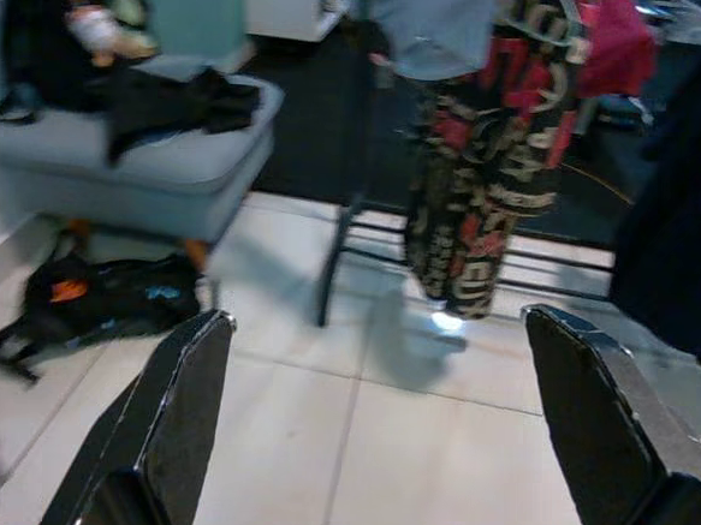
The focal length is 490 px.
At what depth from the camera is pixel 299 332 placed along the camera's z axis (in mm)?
1146

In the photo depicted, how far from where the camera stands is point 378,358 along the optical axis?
1102mm

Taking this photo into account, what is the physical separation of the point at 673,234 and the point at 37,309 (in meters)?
1.259

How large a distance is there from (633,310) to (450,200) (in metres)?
0.466

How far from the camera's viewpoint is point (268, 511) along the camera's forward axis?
2.752 ft

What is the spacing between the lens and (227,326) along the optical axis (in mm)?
112

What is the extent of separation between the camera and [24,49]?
1033 millimetres

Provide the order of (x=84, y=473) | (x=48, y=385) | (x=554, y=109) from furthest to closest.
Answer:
1. (x=48, y=385)
2. (x=554, y=109)
3. (x=84, y=473)

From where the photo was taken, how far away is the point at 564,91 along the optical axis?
2.273ft

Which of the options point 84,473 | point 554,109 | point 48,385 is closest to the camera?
point 84,473

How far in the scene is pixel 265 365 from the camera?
1065 millimetres

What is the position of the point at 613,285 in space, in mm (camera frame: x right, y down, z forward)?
(589, 52, 1092)

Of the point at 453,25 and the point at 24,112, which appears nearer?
the point at 453,25

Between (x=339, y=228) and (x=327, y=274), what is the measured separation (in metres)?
0.128

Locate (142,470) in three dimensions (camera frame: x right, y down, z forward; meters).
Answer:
(-0.028, 0.029, 0.067)

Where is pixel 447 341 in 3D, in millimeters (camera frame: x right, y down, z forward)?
(229, 188, 1156)

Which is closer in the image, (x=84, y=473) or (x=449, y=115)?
(x=84, y=473)

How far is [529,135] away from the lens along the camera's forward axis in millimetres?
744

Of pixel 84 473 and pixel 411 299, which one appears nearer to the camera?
pixel 84 473

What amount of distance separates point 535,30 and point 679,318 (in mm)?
621

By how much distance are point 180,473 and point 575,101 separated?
0.775 m

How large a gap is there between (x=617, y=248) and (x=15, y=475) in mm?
1264

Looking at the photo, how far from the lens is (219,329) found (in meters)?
0.103
